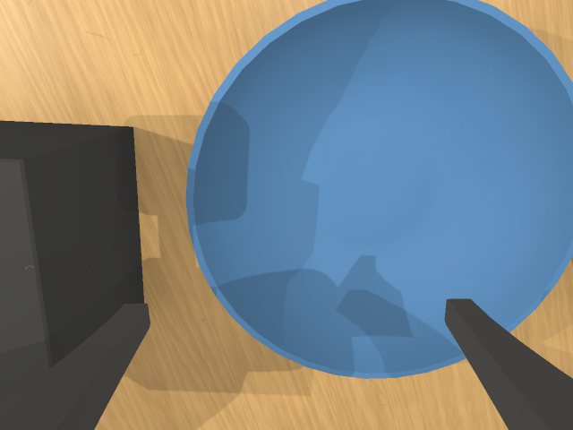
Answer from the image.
What is the remaining forward travel for the fingers to reach the box at pixel <64, 241>? Tell me briefly.
Answer:
12 mm along the approach axis.
how far ahead along the gripper direction is the spot at pixel <185, 99>
Tell me briefly.
Answer:
About 86 mm along the axis.
Is the bowl at pixel <384, 182> positioned less than 60 mm from the arm's fingertips?
Answer:
nope
how far should the hand go to the side and up or down to be in front of the box at pixel <64, 241>
Tell me briefly.
Answer:
Translate 79 mm to the left and 20 mm up.
gap between jaw tips and the spot at pixel <222, 175>? Tell me briefly.
Answer:
Roughly 76 mm.
In the wrist camera's image, what's the vertical gap between the spot at pixel <267, 344> and the gripper's pointing direction? Tell me briefly.
Answer:
You need 41 mm down.
How much should the hand move in the plane at right angles to the fingers to point right at the spot at pixel <185, 99>? Answer in a sentence.
Answer:
The move is 52 mm to the left and 63 mm up.
What lateral offset do the fingertips have to make up to be aligned with the spot at pixel <267, 344>? Tell me briefly.
Answer:
That's 12 mm to the left.
